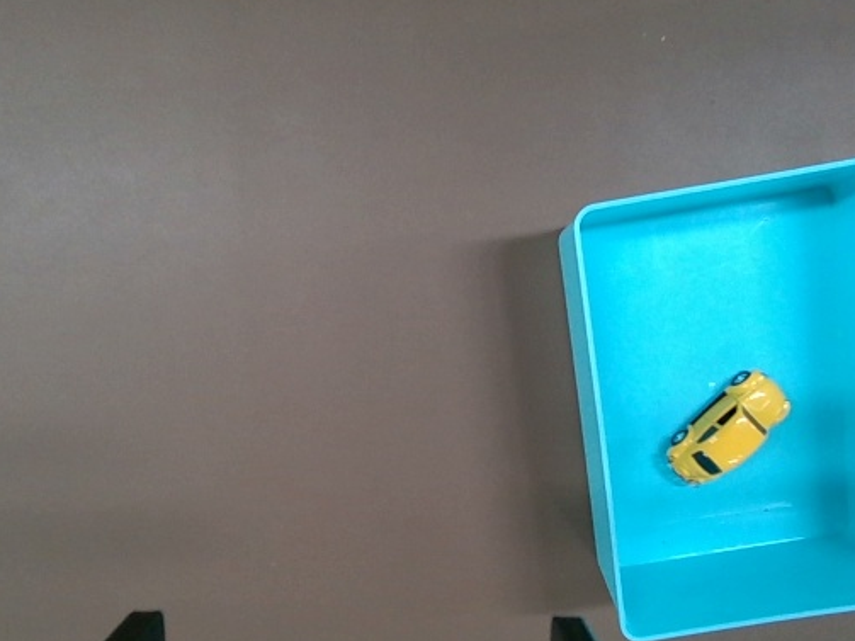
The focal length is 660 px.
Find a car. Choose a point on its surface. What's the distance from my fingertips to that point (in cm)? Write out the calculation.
Where the fingertips would meet: pixel (363, 631), depth ≈ 16.4 cm
Car: pixel (718, 441), depth ≈ 51.4 cm
Ahead = object depth - fingertip depth = 51.4 - 16.4 = 35.0 cm
Right of the fingertips ≈ 25.5 cm
Down from the fingertips ≈ -2.1 cm
Total distance = √(ahead² + right² + down²) = √(35.0² + 25.5² + (-2.1)²) = 43.4 cm
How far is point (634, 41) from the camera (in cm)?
50.8
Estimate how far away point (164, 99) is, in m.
0.521
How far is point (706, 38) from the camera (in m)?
0.507
